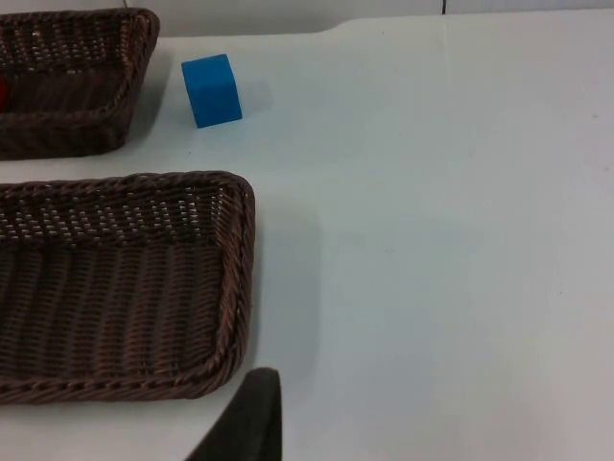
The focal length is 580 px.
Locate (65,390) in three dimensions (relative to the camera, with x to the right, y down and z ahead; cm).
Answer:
(-15.1, 9.0, 37.1)

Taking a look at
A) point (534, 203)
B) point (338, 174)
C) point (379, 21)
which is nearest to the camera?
point (534, 203)

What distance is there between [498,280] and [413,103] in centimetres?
23.7

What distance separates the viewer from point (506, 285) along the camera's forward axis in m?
0.46

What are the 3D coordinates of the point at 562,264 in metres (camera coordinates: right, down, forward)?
(0.205, 0.014, 0.469)

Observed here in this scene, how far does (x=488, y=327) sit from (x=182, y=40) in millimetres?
521

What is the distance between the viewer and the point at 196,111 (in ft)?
1.98

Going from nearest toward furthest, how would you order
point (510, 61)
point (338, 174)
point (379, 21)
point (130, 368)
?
point (130, 368)
point (338, 174)
point (510, 61)
point (379, 21)

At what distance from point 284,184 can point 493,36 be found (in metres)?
0.33

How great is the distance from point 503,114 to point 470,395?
31.1cm

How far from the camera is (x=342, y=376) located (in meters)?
0.42

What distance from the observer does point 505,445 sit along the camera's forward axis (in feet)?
1.25

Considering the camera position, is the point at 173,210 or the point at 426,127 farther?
the point at 426,127

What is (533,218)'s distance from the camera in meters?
0.50

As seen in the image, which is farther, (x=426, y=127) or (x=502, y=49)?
(x=502, y=49)

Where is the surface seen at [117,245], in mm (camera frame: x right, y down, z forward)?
(-161, -1, 503)

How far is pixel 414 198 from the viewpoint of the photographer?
52.9 centimetres

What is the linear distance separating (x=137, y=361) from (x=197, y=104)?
28.2 centimetres

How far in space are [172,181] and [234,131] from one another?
0.16 m

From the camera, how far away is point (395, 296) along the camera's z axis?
0.46 metres

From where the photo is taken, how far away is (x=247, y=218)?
1.455 feet

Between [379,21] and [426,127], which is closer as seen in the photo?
[426,127]

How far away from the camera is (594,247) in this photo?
478 mm
